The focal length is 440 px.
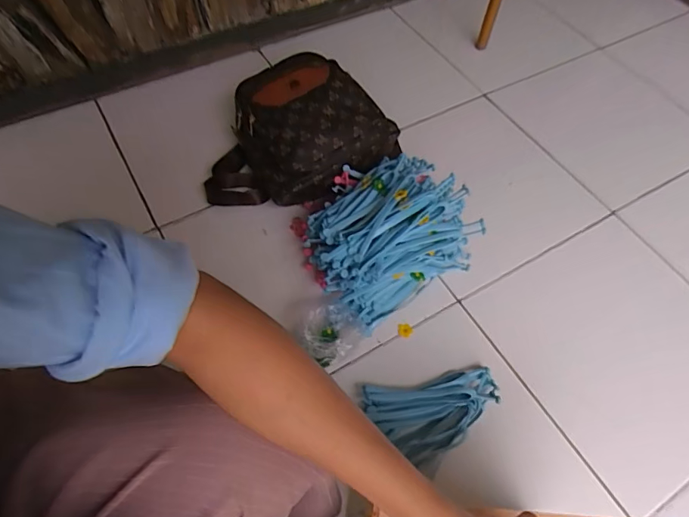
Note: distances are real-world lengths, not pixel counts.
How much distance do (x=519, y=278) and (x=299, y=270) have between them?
397 mm

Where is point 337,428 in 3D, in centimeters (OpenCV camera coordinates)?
(-0.4, 10.0, 25.7)

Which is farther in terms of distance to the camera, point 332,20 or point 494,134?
point 332,20

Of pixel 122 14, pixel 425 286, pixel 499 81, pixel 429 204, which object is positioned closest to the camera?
pixel 429 204

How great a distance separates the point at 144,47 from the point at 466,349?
34.87 inches

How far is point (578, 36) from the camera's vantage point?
1125 millimetres

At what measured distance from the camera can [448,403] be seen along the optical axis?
0.658 metres

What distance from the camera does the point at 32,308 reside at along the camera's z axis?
0.612 feet

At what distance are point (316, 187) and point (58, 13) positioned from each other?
0.580 metres

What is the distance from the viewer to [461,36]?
121.5cm

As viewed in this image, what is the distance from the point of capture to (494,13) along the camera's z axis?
1.047 m

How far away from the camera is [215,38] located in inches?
38.49

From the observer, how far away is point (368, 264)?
0.668m

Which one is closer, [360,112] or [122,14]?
[360,112]

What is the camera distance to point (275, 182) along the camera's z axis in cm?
76.9

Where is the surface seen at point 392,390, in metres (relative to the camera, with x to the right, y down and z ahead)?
(0.073, 0.200, 0.666)

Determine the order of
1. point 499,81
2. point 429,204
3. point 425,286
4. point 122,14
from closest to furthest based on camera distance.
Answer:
point 429,204 < point 425,286 < point 122,14 < point 499,81

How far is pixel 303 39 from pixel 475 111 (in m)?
0.436

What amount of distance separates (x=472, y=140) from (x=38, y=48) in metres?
0.879

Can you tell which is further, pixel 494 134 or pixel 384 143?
pixel 494 134

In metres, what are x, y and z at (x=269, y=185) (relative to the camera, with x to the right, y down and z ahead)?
(-0.132, -0.129, 0.779)

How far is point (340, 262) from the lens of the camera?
26.17 inches

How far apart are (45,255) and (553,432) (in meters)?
0.691
